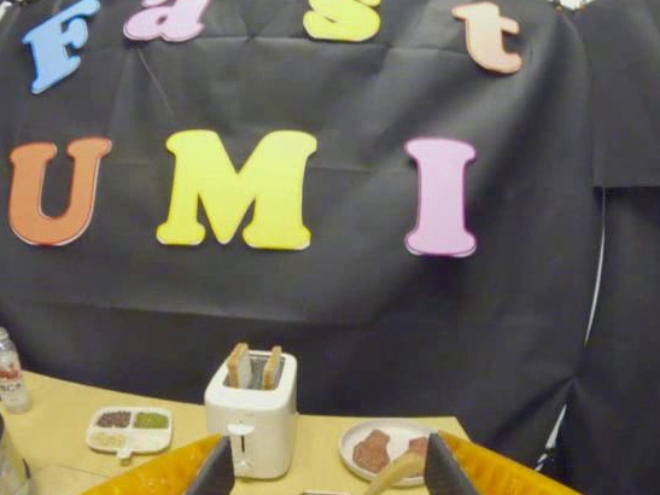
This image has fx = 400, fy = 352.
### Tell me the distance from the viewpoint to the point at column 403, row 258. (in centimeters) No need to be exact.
about 84 cm

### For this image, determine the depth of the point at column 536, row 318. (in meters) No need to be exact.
about 0.84 m

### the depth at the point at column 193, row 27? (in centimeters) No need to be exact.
about 85 cm

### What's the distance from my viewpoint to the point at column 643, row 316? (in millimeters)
about 680 mm

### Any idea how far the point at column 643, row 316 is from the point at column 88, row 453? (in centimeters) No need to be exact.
about 119 cm

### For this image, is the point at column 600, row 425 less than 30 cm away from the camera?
no

